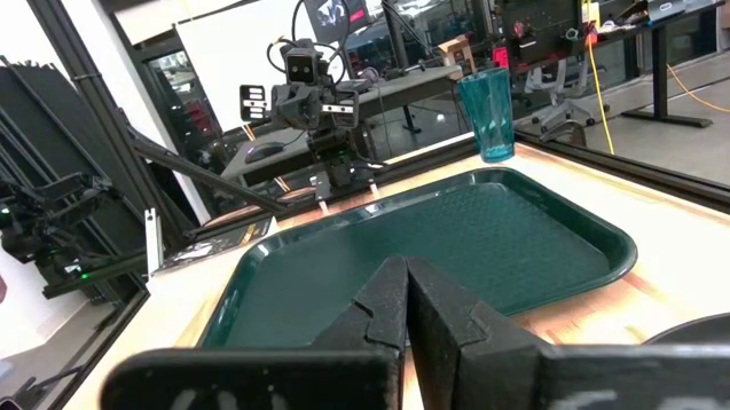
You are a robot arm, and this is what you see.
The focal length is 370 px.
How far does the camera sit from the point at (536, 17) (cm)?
222 cm from the camera.

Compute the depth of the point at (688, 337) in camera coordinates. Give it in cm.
24 cm.

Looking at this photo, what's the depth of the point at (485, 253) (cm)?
That's 43 cm.

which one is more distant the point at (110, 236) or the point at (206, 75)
The point at (206, 75) is deeper.

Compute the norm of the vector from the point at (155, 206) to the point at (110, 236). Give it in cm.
I'd say 168 cm.

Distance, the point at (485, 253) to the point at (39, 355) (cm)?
It comes to 285 cm.

